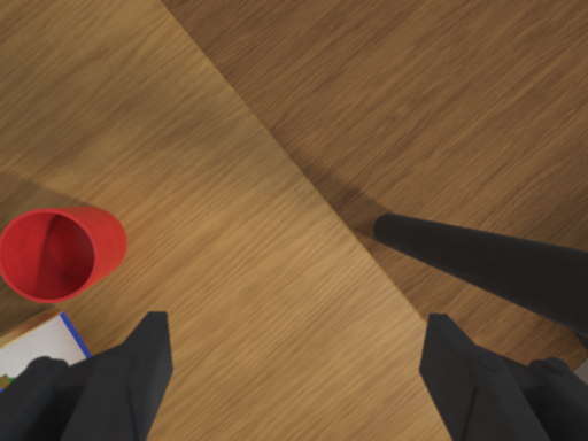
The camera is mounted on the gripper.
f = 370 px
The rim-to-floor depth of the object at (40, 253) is 2in.
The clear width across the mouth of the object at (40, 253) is 2in.
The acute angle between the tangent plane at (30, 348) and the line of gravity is 34°.
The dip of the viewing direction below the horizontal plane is 82°.
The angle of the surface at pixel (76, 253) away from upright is 90°.
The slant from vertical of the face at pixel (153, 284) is 90°.
